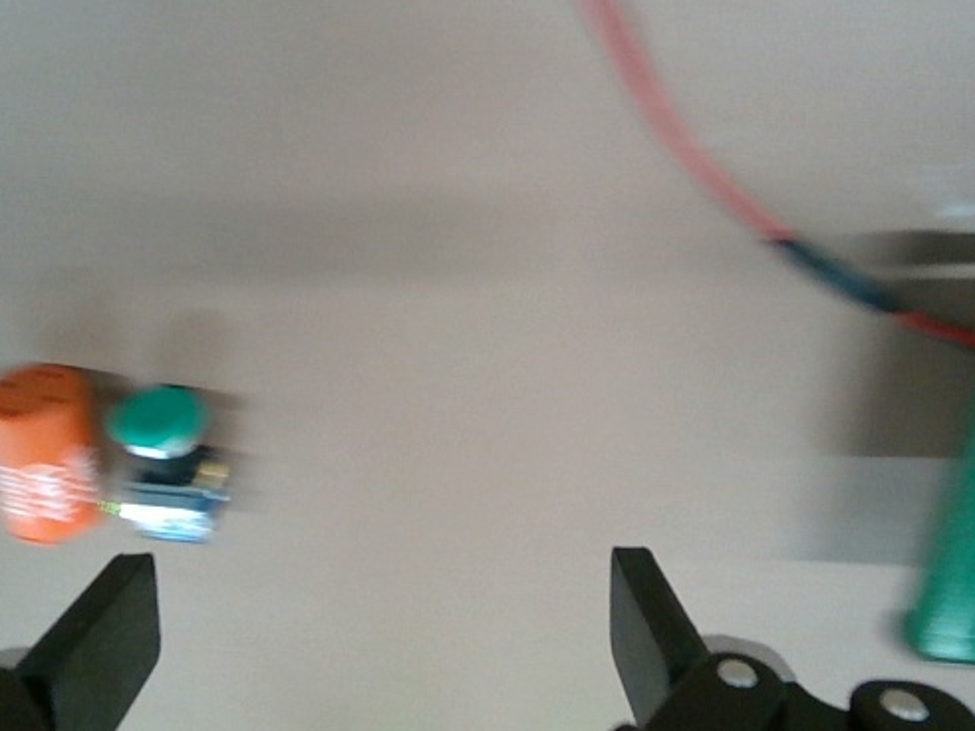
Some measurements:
For the next grasp on the orange cylinder, shift left or shift right? From what I can see, left.
How far across, left or right, is the green cap from the jaws? Probably 5 in to the left.
How far forward must the end effector still travel before its fingertips draw level with the orange cylinder? The orange cylinder: 7 in.
How far forward is the green cap, measured from the fingertips along where the gripper points? Around 8 in to go.
